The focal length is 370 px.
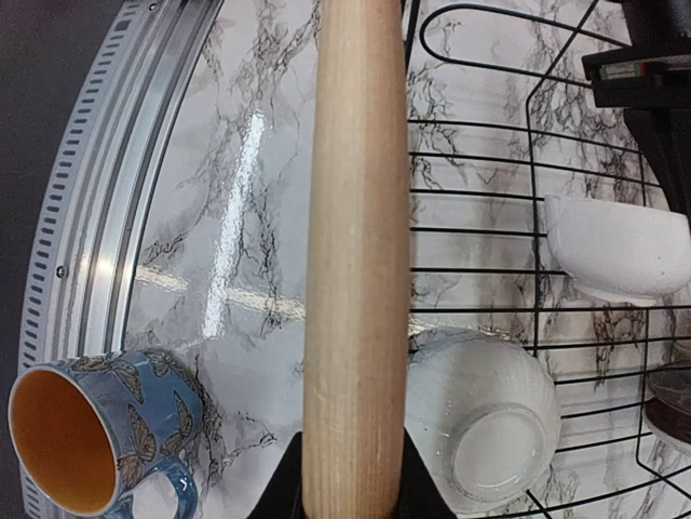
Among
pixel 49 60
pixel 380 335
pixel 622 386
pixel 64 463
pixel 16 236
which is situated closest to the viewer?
pixel 380 335

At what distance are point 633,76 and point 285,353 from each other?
26.1cm

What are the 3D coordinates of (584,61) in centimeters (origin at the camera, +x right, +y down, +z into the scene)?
(12.3, -9.8, 14.0)

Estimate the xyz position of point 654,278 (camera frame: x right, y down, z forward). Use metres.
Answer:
(0.155, 0.011, 0.136)

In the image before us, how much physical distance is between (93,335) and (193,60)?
0.25 metres

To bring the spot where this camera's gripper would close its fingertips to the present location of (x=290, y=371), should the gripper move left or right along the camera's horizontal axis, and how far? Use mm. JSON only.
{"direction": "left", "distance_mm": 35}

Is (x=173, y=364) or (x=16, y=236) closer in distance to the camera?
(x=173, y=364)

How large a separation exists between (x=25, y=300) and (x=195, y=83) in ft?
0.84

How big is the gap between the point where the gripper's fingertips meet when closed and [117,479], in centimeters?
12.7

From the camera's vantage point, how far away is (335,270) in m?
0.06

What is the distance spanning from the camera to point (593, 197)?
0.26 metres

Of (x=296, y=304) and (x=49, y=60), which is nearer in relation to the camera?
(x=296, y=304)

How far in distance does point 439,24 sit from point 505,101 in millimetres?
93

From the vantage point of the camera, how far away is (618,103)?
130 millimetres

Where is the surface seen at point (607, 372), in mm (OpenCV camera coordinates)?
(224, 96, 242)

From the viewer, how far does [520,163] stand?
26.5 centimetres

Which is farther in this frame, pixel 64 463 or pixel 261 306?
pixel 261 306

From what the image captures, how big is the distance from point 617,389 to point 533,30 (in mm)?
338

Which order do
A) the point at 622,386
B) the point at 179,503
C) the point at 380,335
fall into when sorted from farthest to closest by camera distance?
the point at 622,386
the point at 179,503
the point at 380,335

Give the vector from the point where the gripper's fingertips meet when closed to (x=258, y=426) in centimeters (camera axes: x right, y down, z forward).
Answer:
(-6.0, 7.2, 15.3)

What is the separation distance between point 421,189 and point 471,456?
182 millimetres

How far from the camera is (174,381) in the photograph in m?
0.22

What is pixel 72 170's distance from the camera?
0.903ft

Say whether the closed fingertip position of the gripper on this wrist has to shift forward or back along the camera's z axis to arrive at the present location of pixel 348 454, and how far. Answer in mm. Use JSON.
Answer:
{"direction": "back", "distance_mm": 37}

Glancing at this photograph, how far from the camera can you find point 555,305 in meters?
0.25

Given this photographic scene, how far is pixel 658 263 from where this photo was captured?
0.13m

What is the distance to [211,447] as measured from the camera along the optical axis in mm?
246
